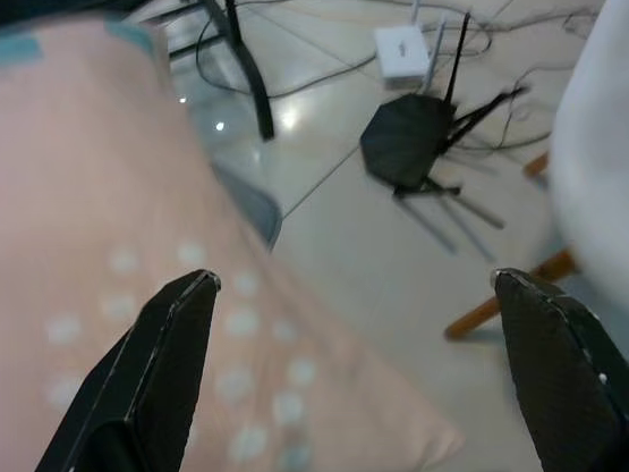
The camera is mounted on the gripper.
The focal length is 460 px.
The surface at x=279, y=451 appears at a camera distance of 0.209 m.
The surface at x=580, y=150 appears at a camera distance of 0.398 m.
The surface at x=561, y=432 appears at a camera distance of 0.079 m.
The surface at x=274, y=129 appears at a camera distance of 0.996 m.
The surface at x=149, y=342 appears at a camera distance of 0.078 m.
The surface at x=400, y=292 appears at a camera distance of 0.808 m.
